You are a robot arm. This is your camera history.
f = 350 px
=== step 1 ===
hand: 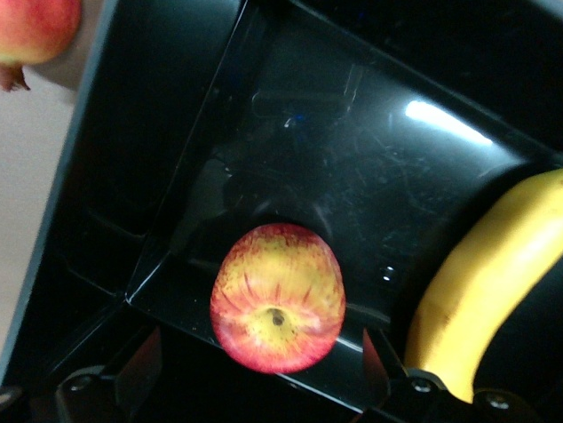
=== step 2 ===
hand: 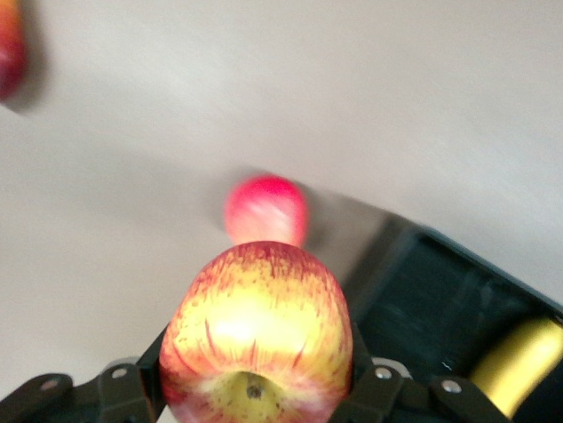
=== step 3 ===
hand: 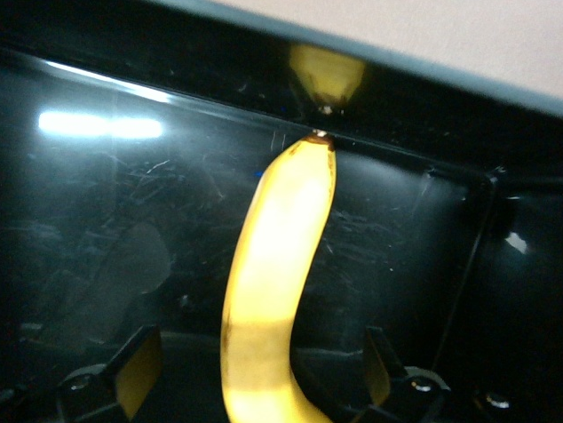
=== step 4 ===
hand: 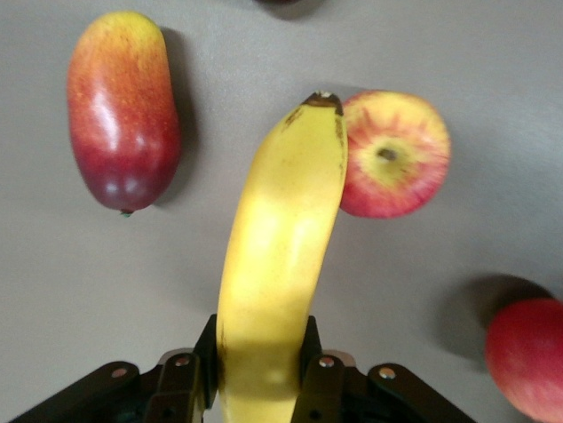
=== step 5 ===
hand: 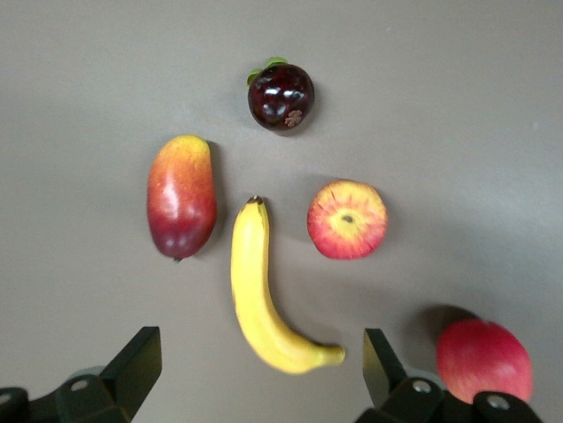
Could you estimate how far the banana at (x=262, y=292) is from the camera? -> 13.3 in
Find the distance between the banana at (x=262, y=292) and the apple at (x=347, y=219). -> 4.5 in
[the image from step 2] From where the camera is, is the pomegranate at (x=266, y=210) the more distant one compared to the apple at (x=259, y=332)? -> Yep
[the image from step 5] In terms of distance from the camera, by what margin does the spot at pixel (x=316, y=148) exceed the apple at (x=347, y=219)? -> 2.4 in
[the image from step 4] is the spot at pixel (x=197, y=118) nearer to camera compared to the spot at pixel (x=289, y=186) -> Nope
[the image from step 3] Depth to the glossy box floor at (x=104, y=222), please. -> 7.2 in
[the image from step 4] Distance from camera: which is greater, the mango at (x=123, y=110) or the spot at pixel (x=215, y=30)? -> The spot at pixel (x=215, y=30)
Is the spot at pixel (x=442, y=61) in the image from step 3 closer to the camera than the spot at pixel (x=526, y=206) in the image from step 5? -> Yep
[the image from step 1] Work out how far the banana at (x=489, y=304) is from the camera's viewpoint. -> 7.1 in
